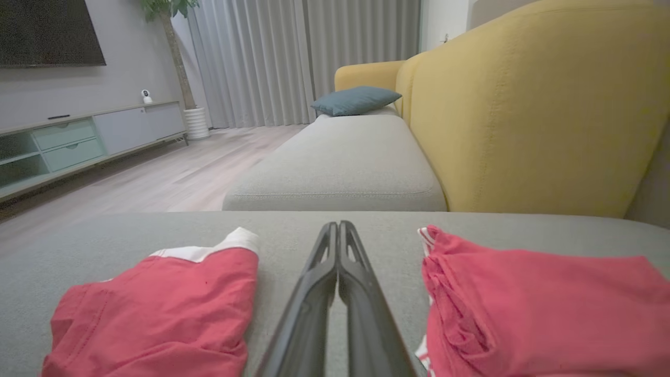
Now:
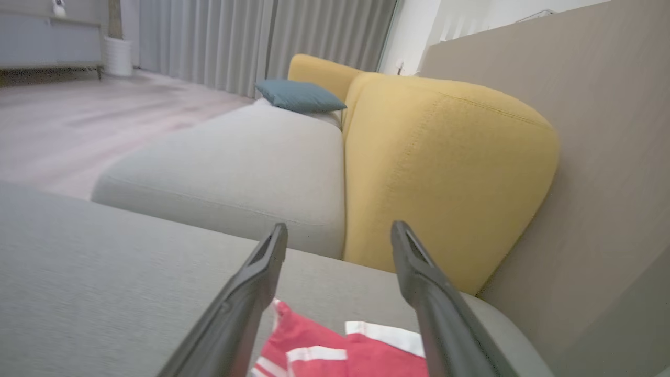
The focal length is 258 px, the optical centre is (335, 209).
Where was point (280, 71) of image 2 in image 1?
[326, 91]
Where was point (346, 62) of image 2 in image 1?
[386, 59]
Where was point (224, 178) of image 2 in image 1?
[321, 173]
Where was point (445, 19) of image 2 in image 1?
out of view
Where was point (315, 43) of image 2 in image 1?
[352, 55]
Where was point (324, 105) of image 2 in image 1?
[379, 101]
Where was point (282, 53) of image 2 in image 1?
[324, 75]
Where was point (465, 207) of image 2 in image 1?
[584, 122]
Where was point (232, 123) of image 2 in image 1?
[307, 136]
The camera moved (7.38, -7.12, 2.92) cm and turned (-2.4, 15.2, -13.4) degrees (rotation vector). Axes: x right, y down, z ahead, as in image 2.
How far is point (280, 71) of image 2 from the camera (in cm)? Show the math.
In image 1: (326, 91)
Lens distortion: small
With the camera's turn undone = (326, 91) rotated by (2.4, -15.2, 13.4) degrees = (286, 67)
Shift in x = 286 - 280 = 6 px, too small to triangulate
Depth ~ 332.9 cm
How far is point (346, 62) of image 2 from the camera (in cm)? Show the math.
In image 1: (386, 59)
Lens distortion: small
With the camera's turn undone = (386, 59) rotated by (2.4, -15.2, 13.4) degrees = (352, 58)
Shift in x = 352 - 346 = 6 px, too small to triangulate
Depth ~ 326.0 cm
